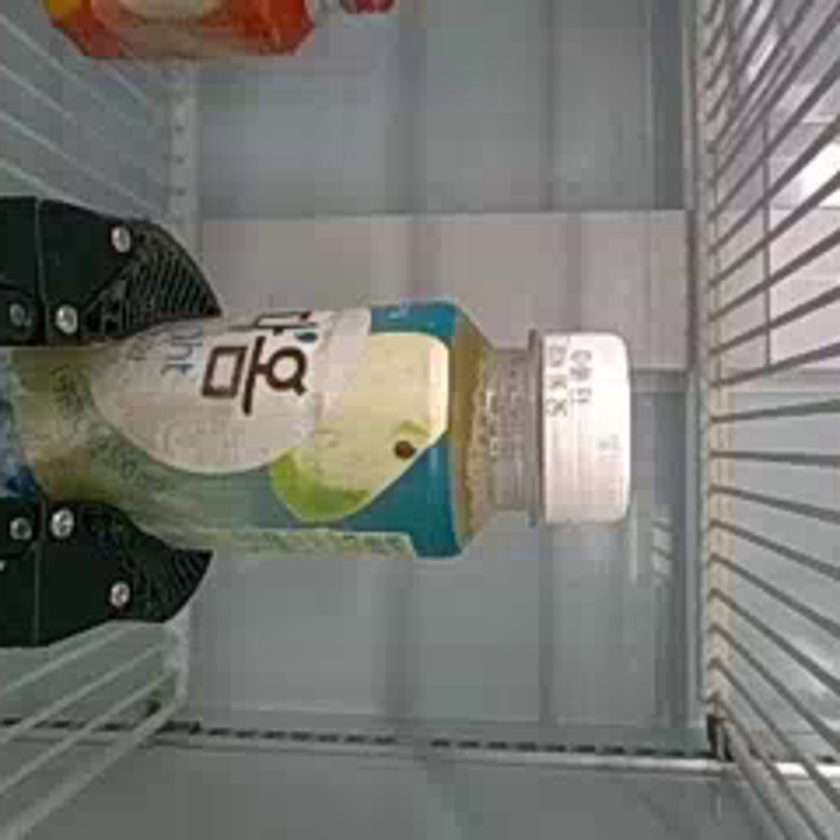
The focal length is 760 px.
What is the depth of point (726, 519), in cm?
36.9
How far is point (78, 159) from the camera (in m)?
0.392
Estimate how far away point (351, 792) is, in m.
0.327
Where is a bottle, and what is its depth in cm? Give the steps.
Position in the image: (288, 432)
Edge pixels: (224, 323), (224, 547)
Apparent size = 547 − 323 = 224 px
Actual size ≈ 4.6 cm
Distance = focal length × actual size / apparent size = 760 × 4.6 / 224 = 15.6 cm
